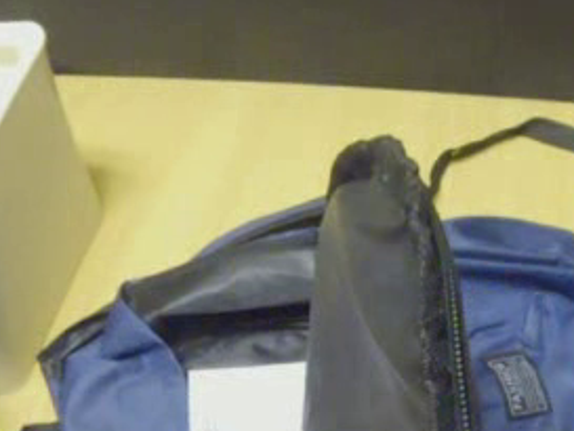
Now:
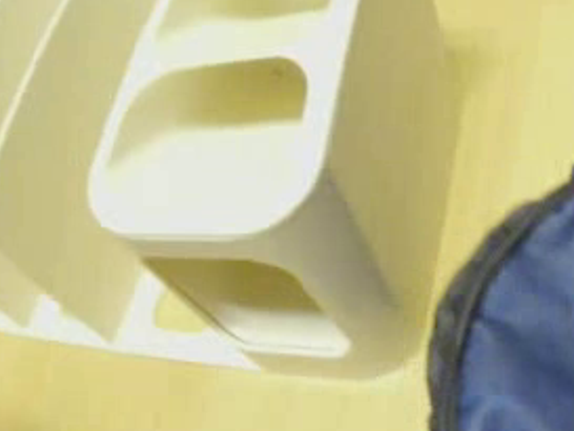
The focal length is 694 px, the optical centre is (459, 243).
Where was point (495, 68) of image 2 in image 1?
[135, 186]
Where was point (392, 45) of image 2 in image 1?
out of view
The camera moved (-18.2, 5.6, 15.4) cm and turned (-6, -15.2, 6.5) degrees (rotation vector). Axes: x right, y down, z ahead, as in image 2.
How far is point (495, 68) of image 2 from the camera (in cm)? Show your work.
Same point in image 1: (135, 186)
Lens distortion: too large to triangulate
Depth by eye ≈ 50.1 cm
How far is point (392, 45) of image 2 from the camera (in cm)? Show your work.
Same point in image 1: out of view, so can't triangulate
Depth by eye ≈ 31.9 cm
